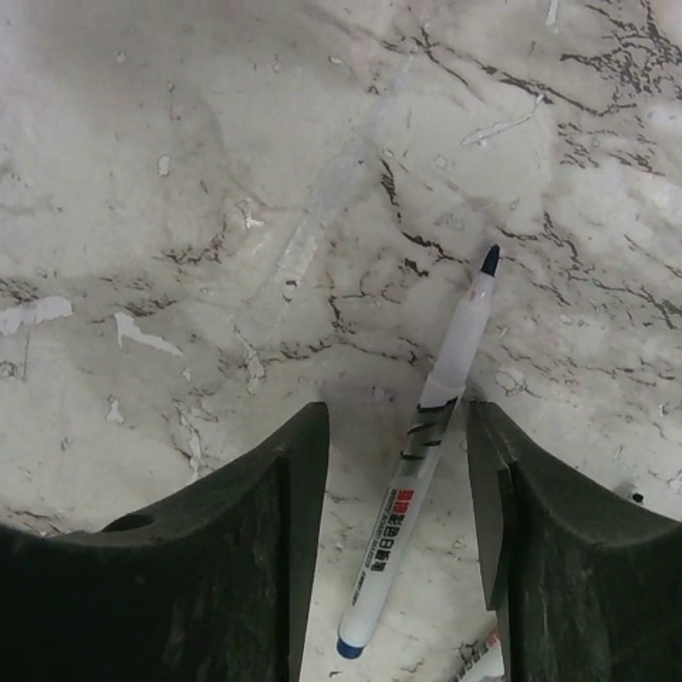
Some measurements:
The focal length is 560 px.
lateral delta fingertips to the dark blue cap seen at (351, 652)

17 mm to the left.

